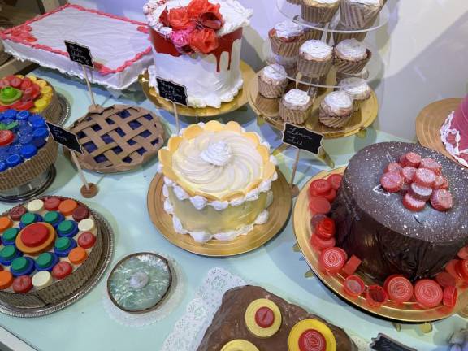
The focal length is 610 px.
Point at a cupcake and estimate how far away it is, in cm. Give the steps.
Pixel: (350, 56)
Edges: (333, 58), (371, 54)
Apparent size = sqrt((371 - 333)**2 + (58 - 54)**2) = 38 px
True size ~ 6.3 cm
Distance from the camera = focal length * true size / apparent size = 610 * 6.3 / 38 = 101.1 cm
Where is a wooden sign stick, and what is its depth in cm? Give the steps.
Pixel: (88, 85)
Edges: (83, 65), (94, 106)
Apparent size = sqrt((94 - 83)**2 + (106 - 65)**2) = 42 px
True size ~ 8.4 cm
Distance from the camera = focal length * true size / apparent size = 610 * 8.4 / 42 = 122.0 cm
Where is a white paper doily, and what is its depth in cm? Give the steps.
Pixel: (156, 313)
Edges: (114, 319), (183, 283)
Apparent size = sqrt((183 - 114)**2 + (319 - 283)**2) = 78 px
True size ~ 12.0 cm
Distance from the camera = focal length * true size / apparent size = 610 * 12.0 / 78 = 93.8 cm
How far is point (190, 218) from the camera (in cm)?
96.4
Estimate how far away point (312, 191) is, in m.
0.966
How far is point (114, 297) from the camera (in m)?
0.918
